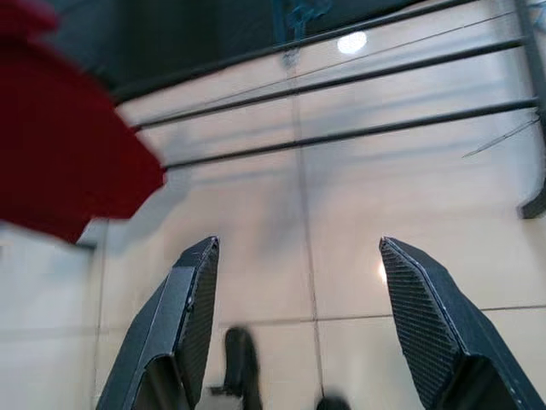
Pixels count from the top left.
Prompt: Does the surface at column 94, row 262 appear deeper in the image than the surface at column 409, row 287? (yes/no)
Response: Yes.

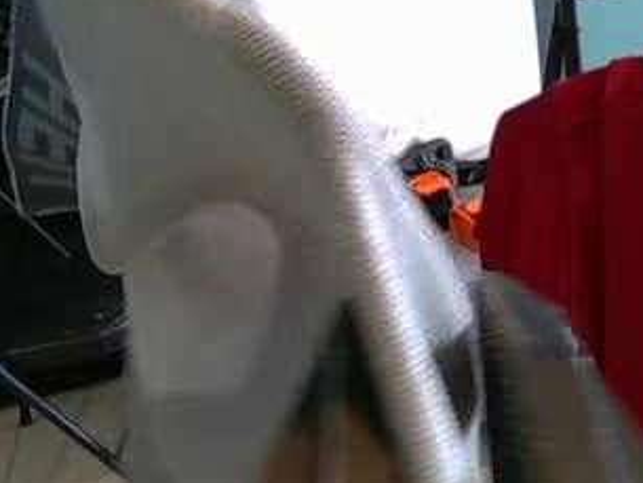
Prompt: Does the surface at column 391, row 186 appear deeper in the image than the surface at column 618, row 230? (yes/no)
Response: No.

